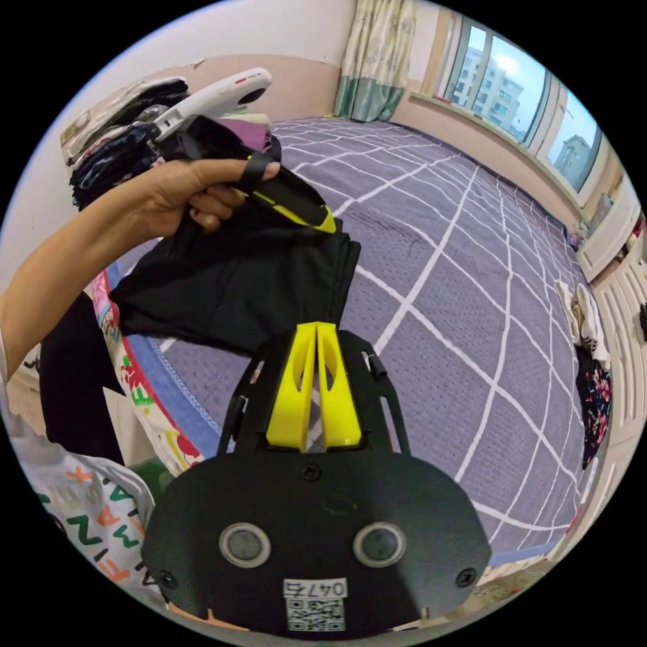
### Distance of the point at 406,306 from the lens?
22.7 cm.

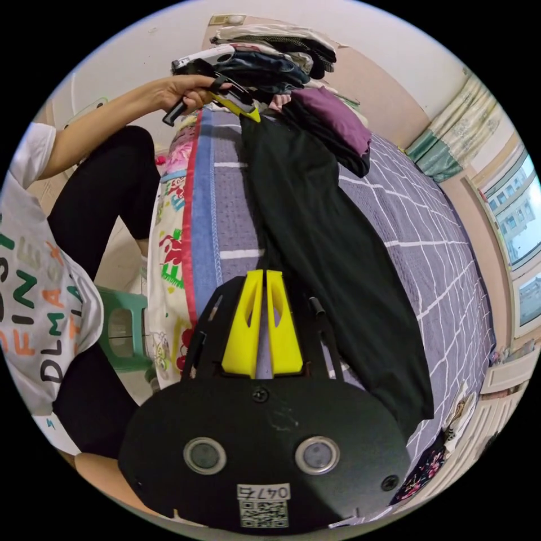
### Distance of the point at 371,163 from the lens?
41.5 cm.

